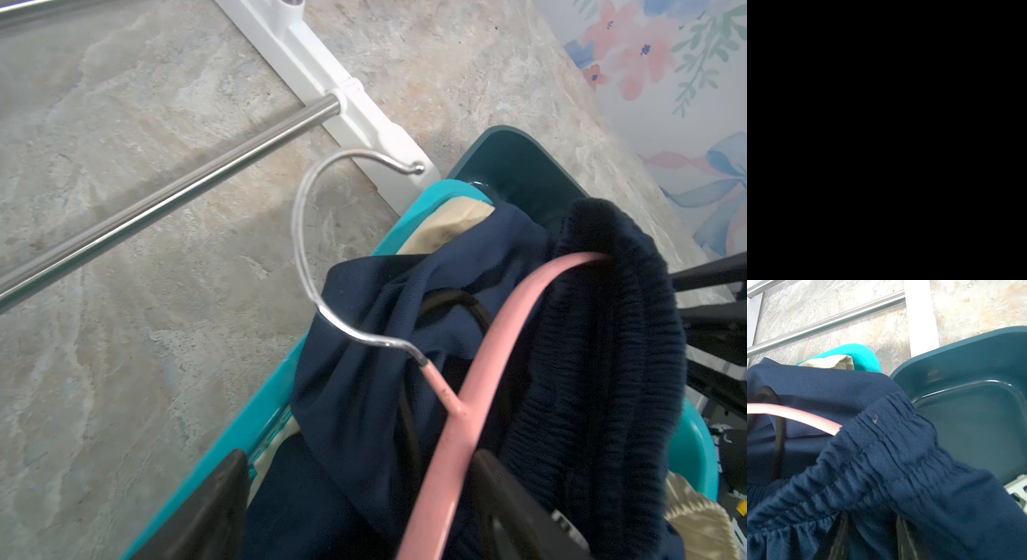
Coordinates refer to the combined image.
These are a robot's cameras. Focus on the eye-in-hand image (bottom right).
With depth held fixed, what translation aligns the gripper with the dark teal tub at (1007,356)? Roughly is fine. right 5 inches, up 3 inches
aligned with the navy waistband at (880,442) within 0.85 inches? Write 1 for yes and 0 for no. 0
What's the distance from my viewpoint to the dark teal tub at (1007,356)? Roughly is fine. 7 inches
